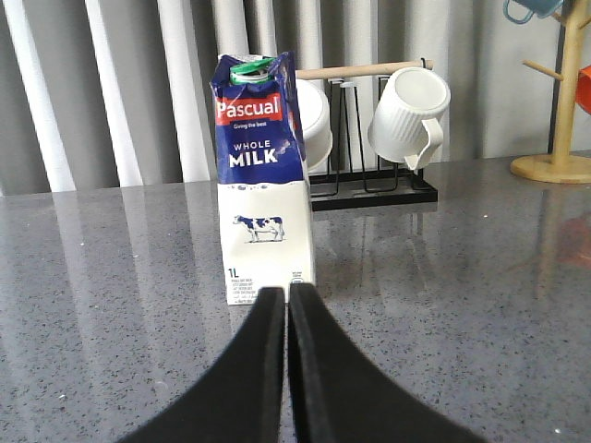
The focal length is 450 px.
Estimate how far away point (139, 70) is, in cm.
71.5
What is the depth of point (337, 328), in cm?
8.9
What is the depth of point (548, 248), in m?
0.44
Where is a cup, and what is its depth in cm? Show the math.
Pixel: (404, 133)
Opposite edges: (394, 161), (431, 71)
Apparent size = √((431 - 394)² + (161 - 71)²) = 97 px
Real size ≈ 11.8 cm
Distance = focal length × real size / apparent size = 450 × 11.8 / 97 = 54.7 cm
